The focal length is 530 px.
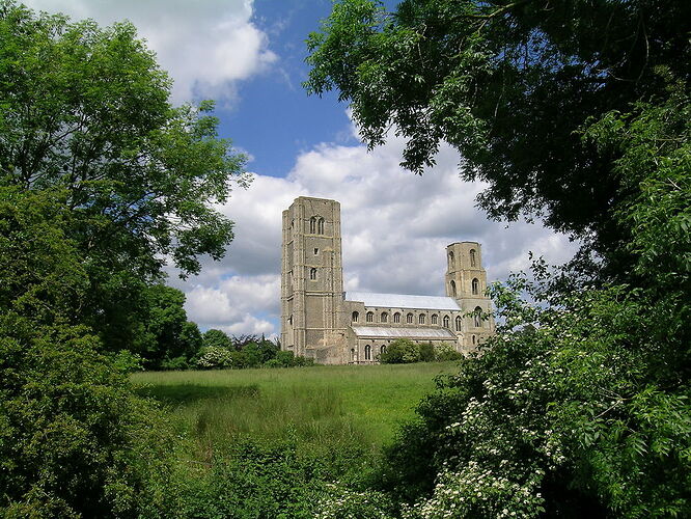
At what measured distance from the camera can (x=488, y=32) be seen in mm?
6926

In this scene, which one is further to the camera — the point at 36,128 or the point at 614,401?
the point at 36,128

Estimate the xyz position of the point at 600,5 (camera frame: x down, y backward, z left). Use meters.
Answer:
(-3.07, -6.35, -3.08)

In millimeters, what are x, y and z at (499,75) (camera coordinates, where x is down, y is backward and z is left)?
(-2565, -7316, -2146)

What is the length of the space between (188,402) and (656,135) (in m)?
13.2

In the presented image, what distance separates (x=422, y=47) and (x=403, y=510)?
5676 mm

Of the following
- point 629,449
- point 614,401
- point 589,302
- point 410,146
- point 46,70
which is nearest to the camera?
point 629,449

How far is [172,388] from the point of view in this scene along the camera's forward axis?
17.9 meters

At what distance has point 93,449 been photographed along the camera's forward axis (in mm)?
6172

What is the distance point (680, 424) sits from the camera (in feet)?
11.1

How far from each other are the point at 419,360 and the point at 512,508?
57.2m

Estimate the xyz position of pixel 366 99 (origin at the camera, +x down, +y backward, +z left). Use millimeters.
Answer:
(-1905, -6242, -253)

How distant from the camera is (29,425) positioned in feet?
18.9

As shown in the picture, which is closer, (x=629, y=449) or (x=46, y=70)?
(x=629, y=449)

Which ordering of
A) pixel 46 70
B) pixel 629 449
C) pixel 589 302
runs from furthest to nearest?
pixel 46 70 → pixel 589 302 → pixel 629 449

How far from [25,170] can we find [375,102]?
958 centimetres

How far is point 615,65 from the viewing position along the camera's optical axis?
6.93 m

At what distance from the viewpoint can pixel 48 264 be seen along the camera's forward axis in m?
6.93

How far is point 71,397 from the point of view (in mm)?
6094

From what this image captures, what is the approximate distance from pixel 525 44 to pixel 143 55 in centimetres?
1006

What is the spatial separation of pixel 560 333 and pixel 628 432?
1626 mm

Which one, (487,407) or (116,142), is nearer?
(487,407)

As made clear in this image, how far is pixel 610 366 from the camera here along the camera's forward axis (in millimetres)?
4434
